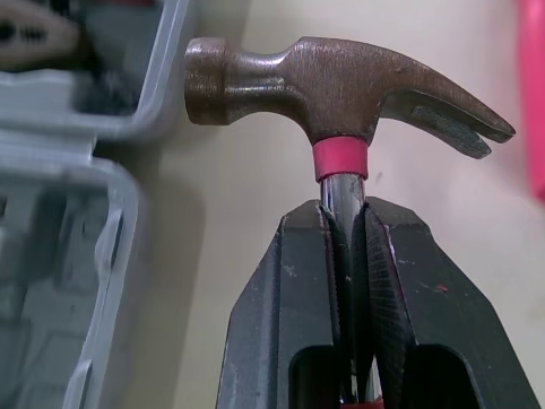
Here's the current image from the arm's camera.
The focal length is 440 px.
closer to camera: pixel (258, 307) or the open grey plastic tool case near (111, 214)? Of pixel (258, 307) and the open grey plastic tool case near (111, 214), the lower depth value goes to pixel (258, 307).
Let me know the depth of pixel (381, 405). The depth of pixel (381, 405) is 7.6 centimetres.
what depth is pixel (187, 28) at In this image, the depth of pixel (187, 28) is roughly 15.9 centimetres.
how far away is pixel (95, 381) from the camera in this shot Pixel (95, 381) sits 13.4 centimetres from the camera.
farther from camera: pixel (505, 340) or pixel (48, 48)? From the camera's viewpoint, the farther of pixel (505, 340) and pixel (48, 48) is pixel (48, 48).
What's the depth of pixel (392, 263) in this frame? Pixel (392, 263) has a depth from the camera of 6.9 centimetres.
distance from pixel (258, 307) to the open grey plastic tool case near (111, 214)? The Euclidean distance from pixel (258, 307) to the open grey plastic tool case near (111, 214) measures 9.0 centimetres.
